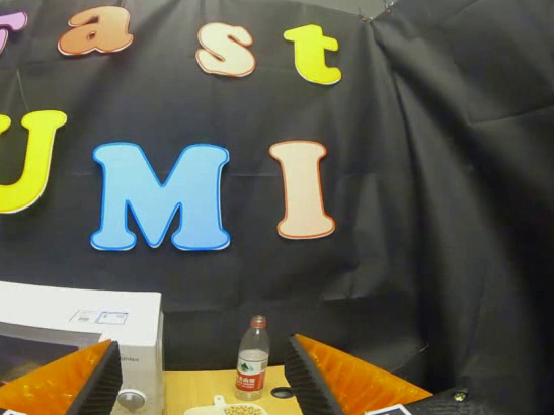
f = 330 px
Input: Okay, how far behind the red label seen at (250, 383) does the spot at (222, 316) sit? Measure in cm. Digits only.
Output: 19
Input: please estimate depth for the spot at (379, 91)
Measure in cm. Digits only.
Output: 101
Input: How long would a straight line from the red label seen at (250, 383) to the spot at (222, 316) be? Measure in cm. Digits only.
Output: 23
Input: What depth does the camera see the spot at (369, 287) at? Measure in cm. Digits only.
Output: 89
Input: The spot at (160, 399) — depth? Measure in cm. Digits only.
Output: 41
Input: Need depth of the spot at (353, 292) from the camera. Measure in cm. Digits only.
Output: 88
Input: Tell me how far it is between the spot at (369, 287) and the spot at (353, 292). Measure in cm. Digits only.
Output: 5
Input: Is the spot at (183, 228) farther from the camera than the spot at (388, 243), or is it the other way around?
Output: spot at (388, 243)
